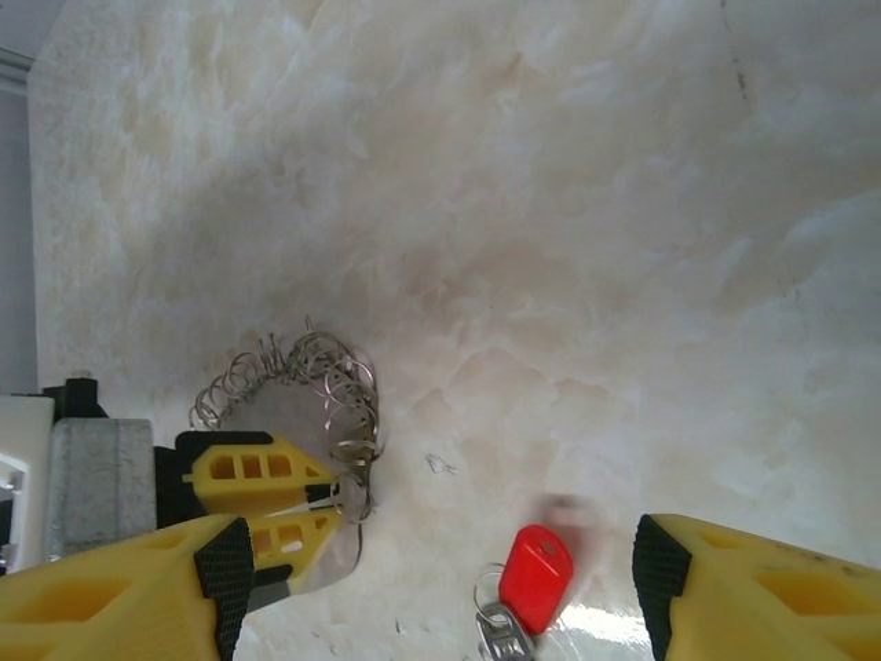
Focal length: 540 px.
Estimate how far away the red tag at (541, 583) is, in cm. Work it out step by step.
Real size ≈ 2.2 cm
Edge pixels: (505, 567), (563, 593)
Apparent size = sqrt((563 - 505)^2 + (593 - 567)^2) = 64 px
Distance from the camera = focal length * real size / apparent size = 540 * 2.2 / 64 = 18.6 cm
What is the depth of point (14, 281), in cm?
69.0
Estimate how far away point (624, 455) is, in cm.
16.9
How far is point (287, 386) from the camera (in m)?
0.293
